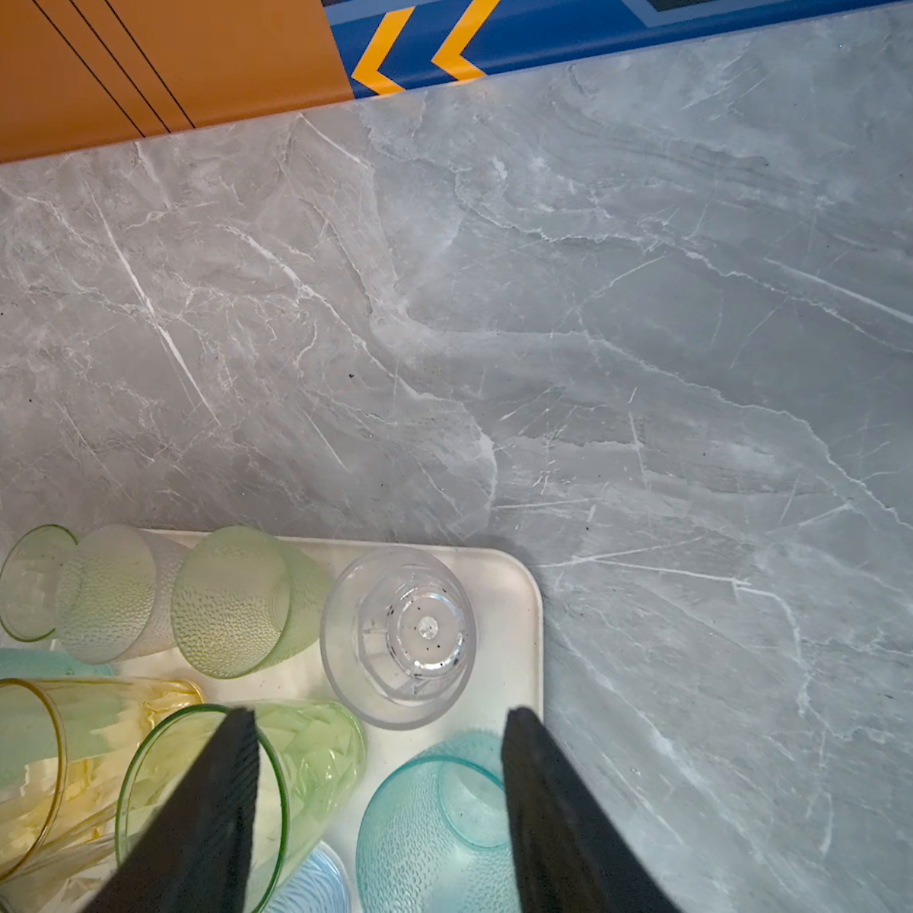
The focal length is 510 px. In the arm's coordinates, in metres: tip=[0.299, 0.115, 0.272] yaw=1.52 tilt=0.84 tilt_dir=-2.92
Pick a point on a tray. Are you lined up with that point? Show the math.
Tray: at (504, 686)
Going straight down, the gripper lands at: (500, 661)
Gap right in the picture ~ 0.001 m
Gap up in the picture ~ -0.013 m
Picture right, in the arm's axes = (cos(yaw), sin(yaw)) = (cos(1.52), sin(1.52)) = (0.051, 0.999)
Picture up, in the arm's axes = (-sin(yaw), cos(yaw)) = (-0.999, 0.051)
Move = gap right * picture right + gap up * picture up = 0.001 * (0.051, 0.999) + (-0.013) * (-0.999, 0.051) = (0.013, 0.000) m
Target = tip + move = (0.299, 0.115) + (0.013, 0.000) = (0.312, 0.115) m
Distance to move = sqrt(0.013**2 + 0.000**2) = 0.013 m
Lined up (within 0.02 m)? 0.013 < 0.02, so yes
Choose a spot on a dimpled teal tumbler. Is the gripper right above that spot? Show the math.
Dimpled teal tumbler: at (432, 854)
Going straight down, the gripper lands at: (500, 661)
Gap right in the picture ~ -0.024 m
Gap up in the picture ~ -0.065 m
Picture right, in the arm's axes = (cos(yaw), sin(yaw)) = (cos(1.52), sin(1.52)) = (0.051, 0.999)
Picture up, in the arm's axes = (-sin(yaw), cos(yaw)) = (-0.999, 0.051)
Move = gap right * picture right + gap up * picture up = -0.024 * (0.051, 0.999) + (-0.065) * (-0.999, 0.051) = (0.064, -0.027) m
Target = tip + move = (0.299, 0.115) + (0.064, -0.027) = (0.363, 0.088) m
Distance to move = sqrt(0.064**2 + (-0.027)**2) = 0.069 m
Lined up (within 0.02 m)? 0.069 >= 0.02, so no
